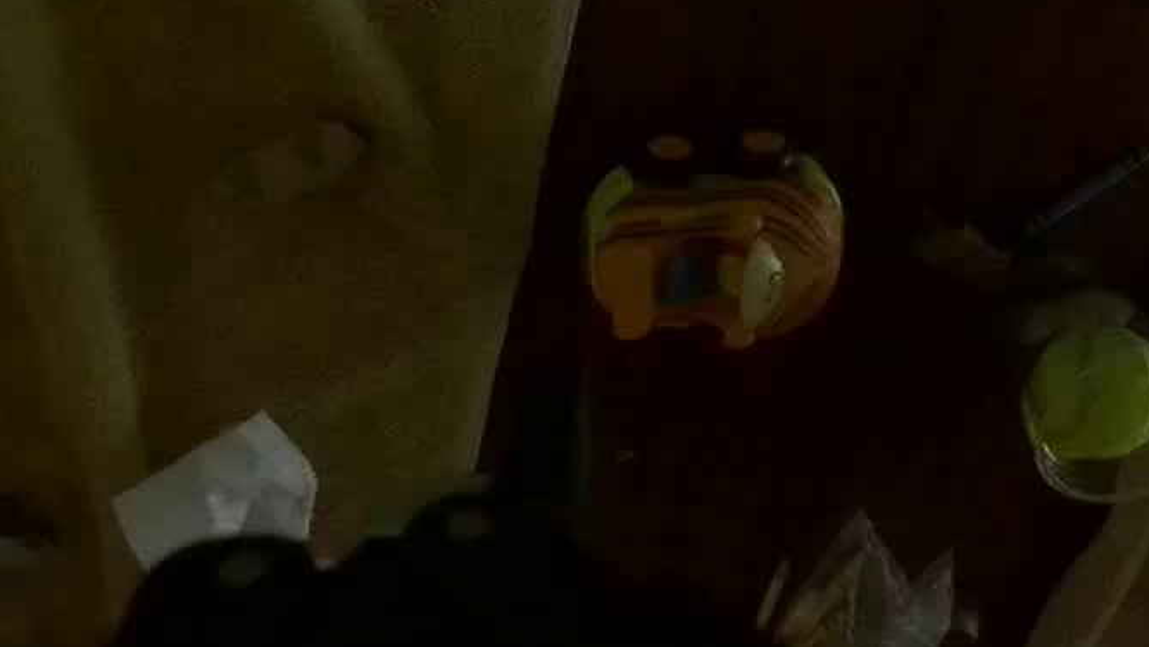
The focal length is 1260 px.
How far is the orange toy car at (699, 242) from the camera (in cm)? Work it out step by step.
Actual size ≈ 11.6 cm
Endpoints: (584, 249), (841, 234)
Size in the image = √((841 - 584)² + (249 - 234)²) = 257 px
Depth = focal length · actual size / size in the image = 1260 · 11.6 / 257 = 56.9 cm
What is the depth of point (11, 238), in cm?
53.2
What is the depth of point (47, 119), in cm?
51.3
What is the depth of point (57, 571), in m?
0.653
